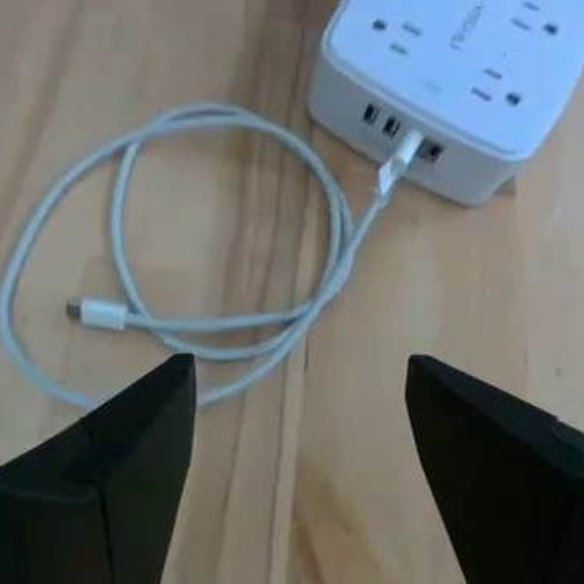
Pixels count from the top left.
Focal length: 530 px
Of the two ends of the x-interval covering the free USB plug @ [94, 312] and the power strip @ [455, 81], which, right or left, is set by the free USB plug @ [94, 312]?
left
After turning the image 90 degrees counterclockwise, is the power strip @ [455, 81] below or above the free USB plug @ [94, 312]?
above
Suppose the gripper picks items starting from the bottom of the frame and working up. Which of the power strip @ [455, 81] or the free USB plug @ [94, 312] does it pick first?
the free USB plug
